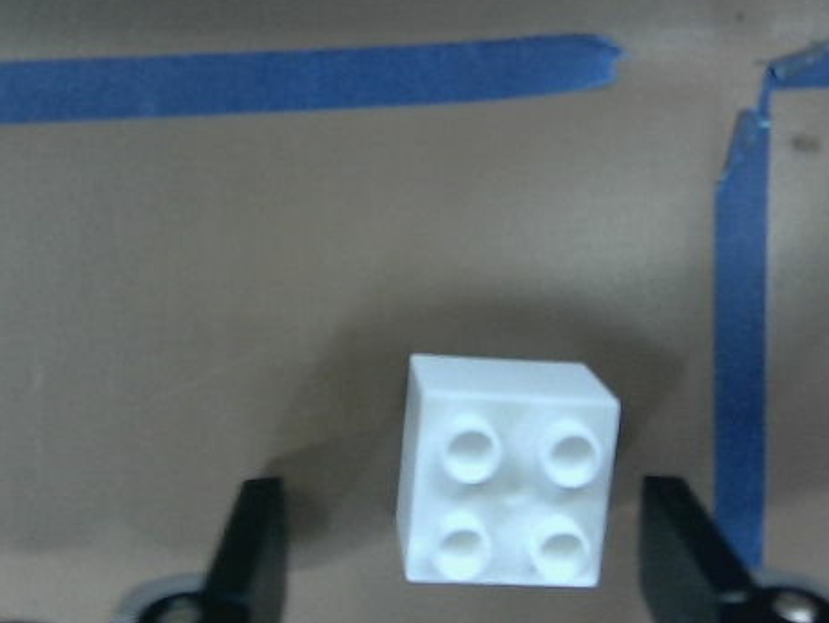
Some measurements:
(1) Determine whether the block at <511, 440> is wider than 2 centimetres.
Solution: Yes.
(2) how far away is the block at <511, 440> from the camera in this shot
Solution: 14.0 centimetres.
